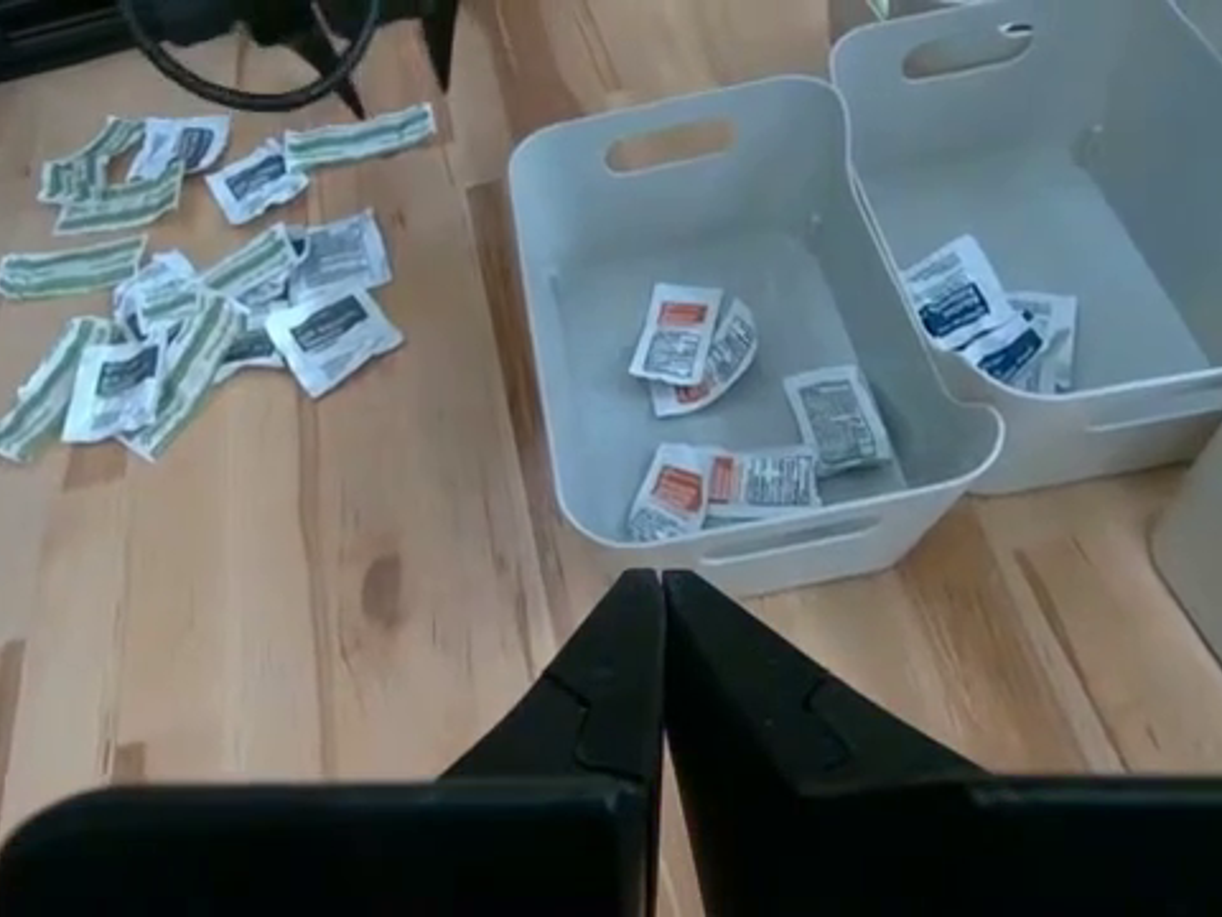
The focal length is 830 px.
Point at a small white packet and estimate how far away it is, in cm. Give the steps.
Location: (681, 398)
Opposite edges: (659, 417), (753, 320)
Span in the image = √((753 − 659)² + (417 − 320)²) = 135 px
Physical span ≈ 6.2 cm
Distance = focal length × physical span ÷ span in the image = 830 × 6.2 ÷ 135 = 38.1 cm
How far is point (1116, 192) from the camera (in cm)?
37.4
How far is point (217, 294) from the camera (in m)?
0.398
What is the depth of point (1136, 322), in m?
0.348
